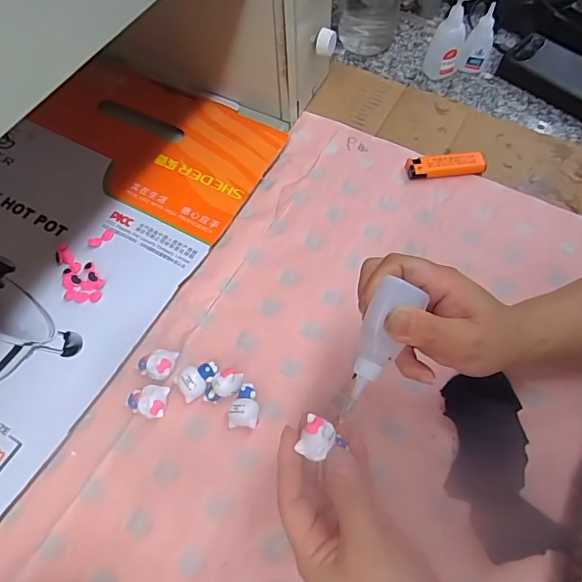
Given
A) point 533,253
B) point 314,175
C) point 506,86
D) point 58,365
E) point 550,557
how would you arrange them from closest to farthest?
1. point 550,557
2. point 58,365
3. point 533,253
4. point 314,175
5. point 506,86

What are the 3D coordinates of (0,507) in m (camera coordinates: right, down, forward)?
(-0.207, 0.154, 0.332)

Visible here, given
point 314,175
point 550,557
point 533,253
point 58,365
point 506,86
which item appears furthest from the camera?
point 506,86

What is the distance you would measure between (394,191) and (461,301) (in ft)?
0.755

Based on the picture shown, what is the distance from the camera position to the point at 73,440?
14.53 inches

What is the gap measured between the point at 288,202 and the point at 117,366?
0.750 ft

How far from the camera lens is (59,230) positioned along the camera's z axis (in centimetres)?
45.3

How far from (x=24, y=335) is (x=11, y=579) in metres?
0.182

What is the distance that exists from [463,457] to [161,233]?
32.7 centimetres

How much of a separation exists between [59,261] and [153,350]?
128mm

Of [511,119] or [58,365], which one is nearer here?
[58,365]

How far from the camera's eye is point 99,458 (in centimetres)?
36.3

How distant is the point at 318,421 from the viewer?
0.289 metres

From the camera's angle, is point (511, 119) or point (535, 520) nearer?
point (535, 520)

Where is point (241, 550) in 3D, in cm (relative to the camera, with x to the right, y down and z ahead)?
(-3.6, 18.5, 33.2)

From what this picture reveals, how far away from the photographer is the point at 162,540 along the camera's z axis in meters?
0.339

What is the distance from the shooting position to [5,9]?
0.202 m

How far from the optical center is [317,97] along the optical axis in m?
0.543

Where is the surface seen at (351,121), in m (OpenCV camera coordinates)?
(0.070, -0.196, 0.533)

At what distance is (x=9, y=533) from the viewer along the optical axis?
0.337 metres

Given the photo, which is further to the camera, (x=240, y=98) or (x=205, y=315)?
(x=240, y=98)

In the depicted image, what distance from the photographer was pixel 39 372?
38.2 centimetres

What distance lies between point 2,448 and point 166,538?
5.63 inches
